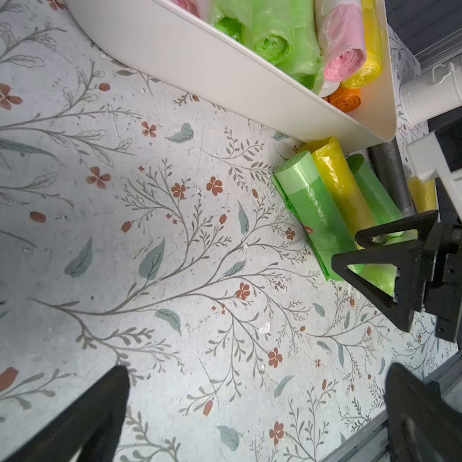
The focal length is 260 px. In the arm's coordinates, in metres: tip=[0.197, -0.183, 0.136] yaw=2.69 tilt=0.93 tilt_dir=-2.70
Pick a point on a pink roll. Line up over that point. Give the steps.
Pink roll: at (343, 52)
Where the gripper would land: (146, 335)
Error right in the image ≈ 0.163 m
Error up in the image ≈ 0.267 m
Image right, in the arm's axes = (cos(yaw), sin(yaw)) = (cos(2.69), sin(2.69)) = (-0.900, 0.436)
Image up, in the arm's axes = (-sin(yaw), cos(yaw)) = (-0.436, -0.900)
Move = error right × image right + error up × image up = 0.163 × (-0.900, 0.436) + 0.267 × (-0.436, -0.900) = (-0.263, -0.169) m
New position = tip + move = (0.197, -0.183) + (-0.263, -0.169) = (-0.066, -0.352) m
Length of the move = √((-0.263)² + (-0.169)²) = 0.313 m
Lined up to begin with (within 0.02 m)? 0.313 ≥ 0.02, so no
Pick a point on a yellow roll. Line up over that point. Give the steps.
Yellow roll: at (336, 174)
Where the gripper would land: (146, 335)
Error right in the image ≈ 0.178 m
Error up in the image ≈ 0.147 m
Image right, in the arm's axes = (cos(yaw), sin(yaw)) = (cos(2.69), sin(2.69)) = (-0.900, 0.436)
Image up, in the arm's axes = (-sin(yaw), cos(yaw)) = (-0.436, -0.900)
Move = error right × image right + error up × image up = 0.178 × (-0.900, 0.436) + 0.147 × (-0.436, -0.900) = (-0.224, -0.055) m
New position = tip + move = (0.197, -0.183) + (-0.224, -0.055) = (-0.027, -0.238) m
Length of the move = √((-0.224)² + (-0.055)²) = 0.231 m
Lined up to begin with (within 0.02 m)? 0.231 ≥ 0.02, so no
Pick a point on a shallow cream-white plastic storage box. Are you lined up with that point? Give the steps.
Shallow cream-white plastic storage box: at (164, 42)
Where the gripper would land: (146, 335)
Error right in the image ≈ -0.020 m (measured parallel to the ground, though from here the point appears right of the landing spot)
Error up in the image ≈ 0.178 m
Image right, in the arm's axes = (cos(yaw), sin(yaw)) = (cos(2.69), sin(2.69)) = (-0.900, 0.436)
Image up, in the arm's axes = (-sin(yaw), cos(yaw)) = (-0.436, -0.900)
Move = error right × image right + error up × image up = -0.020 × (-0.900, 0.436) + 0.178 × (-0.436, -0.900) = (-0.060, -0.169) m
New position = tip + move = (0.197, -0.183) + (-0.060, -0.169) = (0.137, -0.352) m
Length of the move = √((-0.060)² + (-0.169)²) = 0.179 m
Lined up (within 0.02 m)? 0.179 ≥ 0.02, so no
